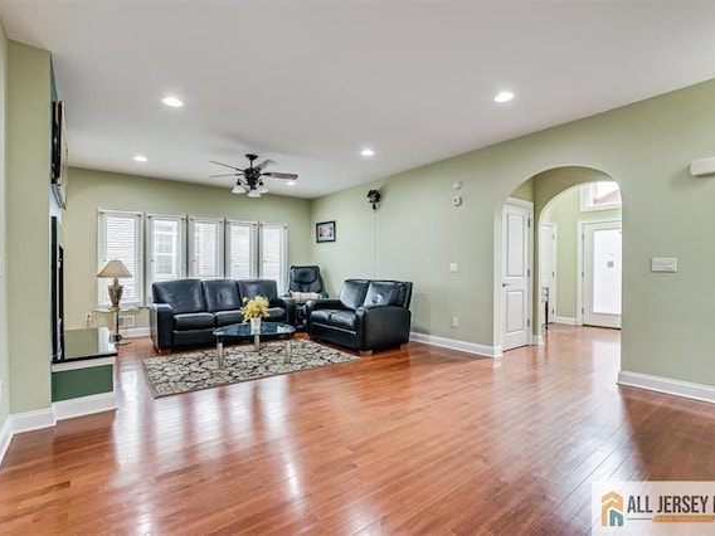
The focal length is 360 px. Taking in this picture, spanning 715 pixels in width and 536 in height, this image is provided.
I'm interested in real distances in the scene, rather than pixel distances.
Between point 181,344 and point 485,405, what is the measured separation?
3958mm

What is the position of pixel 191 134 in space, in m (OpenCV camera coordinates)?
(-1.94, -1.57, 4.23)

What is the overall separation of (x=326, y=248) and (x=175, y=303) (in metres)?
3.30

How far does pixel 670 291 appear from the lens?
11.0 ft

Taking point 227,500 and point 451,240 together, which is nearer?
point 227,500

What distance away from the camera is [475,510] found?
1.78 m

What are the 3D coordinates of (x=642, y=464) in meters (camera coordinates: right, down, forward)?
(1.69, 1.17, 2.19)

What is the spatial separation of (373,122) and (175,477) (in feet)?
11.8

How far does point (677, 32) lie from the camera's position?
2.47 m

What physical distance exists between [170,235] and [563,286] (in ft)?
25.6

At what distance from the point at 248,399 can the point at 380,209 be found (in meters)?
4.22

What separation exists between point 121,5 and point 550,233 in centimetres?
770

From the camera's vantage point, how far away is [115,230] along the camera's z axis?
5.95 m

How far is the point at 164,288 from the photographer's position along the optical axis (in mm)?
5593

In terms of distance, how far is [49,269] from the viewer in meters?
2.63

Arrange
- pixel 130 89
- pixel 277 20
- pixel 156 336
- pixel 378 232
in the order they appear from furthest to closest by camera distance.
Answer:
pixel 378 232
pixel 156 336
pixel 130 89
pixel 277 20

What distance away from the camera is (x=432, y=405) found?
3088 mm

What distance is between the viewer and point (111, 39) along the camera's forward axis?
2464mm

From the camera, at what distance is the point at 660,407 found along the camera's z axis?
10.1 feet

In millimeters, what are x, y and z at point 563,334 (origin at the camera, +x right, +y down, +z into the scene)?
(3638, 1170, 6525)

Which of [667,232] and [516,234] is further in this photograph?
[516,234]

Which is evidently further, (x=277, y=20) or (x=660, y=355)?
(x=660, y=355)

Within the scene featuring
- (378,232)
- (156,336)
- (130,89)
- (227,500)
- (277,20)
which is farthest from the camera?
(378,232)
